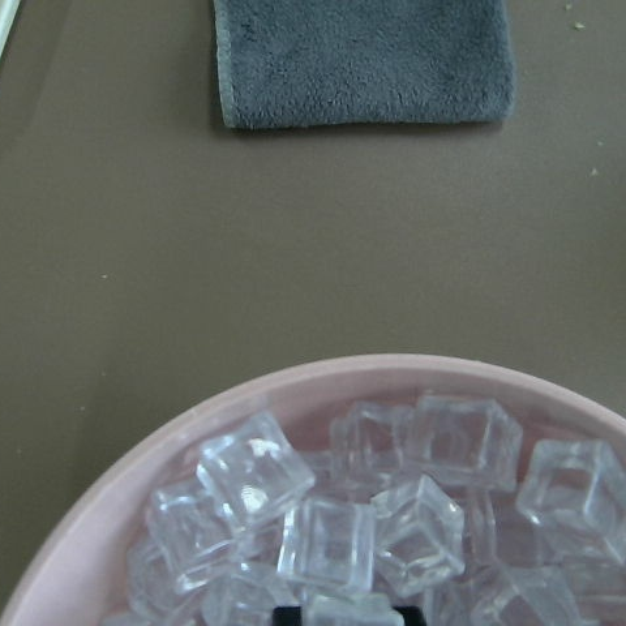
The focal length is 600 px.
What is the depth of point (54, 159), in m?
0.26
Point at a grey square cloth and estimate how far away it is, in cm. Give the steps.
Location: (300, 61)
Edges: (218, 63), (513, 63)
Size in the image = 513 - 218 = 295 px
True size: about 12.1 cm
Distance from the camera = focal length * true size / size in the image = 600 * 12.1 / 295 = 24.6 cm
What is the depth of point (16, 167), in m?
0.26
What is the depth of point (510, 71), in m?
0.25
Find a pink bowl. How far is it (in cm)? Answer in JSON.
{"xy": [72, 586], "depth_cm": 14.9}
